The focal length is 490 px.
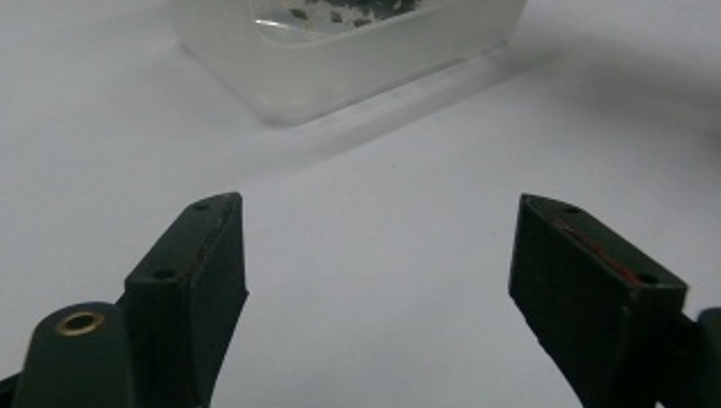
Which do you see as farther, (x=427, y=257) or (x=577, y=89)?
(x=577, y=89)

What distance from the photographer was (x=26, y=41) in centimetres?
29.4

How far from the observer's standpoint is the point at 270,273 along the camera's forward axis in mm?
195

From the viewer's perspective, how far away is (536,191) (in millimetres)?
254

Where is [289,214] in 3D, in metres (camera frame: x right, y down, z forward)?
(-0.032, 0.005, 0.219)

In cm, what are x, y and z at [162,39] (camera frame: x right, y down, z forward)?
(-13.1, -10.9, 31.6)

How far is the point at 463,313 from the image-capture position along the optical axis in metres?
0.194

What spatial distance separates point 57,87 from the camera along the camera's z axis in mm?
265

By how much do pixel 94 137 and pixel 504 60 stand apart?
0.887 ft

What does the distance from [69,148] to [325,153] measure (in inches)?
4.98

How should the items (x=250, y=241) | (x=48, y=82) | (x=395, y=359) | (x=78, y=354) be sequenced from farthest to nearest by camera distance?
(x=48, y=82), (x=250, y=241), (x=395, y=359), (x=78, y=354)

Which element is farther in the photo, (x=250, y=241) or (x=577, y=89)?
(x=577, y=89)

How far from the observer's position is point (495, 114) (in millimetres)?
301

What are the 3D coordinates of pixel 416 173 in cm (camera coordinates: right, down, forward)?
(2.8, -1.6, 25.1)

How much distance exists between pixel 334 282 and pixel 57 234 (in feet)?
0.379

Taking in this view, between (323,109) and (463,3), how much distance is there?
10.8 centimetres

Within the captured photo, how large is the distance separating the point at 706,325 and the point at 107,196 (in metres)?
0.215

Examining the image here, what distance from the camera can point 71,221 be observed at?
0.200m

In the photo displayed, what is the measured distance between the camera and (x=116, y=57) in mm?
294

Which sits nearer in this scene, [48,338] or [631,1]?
[48,338]

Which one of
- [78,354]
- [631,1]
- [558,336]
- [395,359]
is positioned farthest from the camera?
[631,1]

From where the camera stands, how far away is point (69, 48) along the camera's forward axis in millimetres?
295

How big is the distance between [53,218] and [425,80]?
225mm
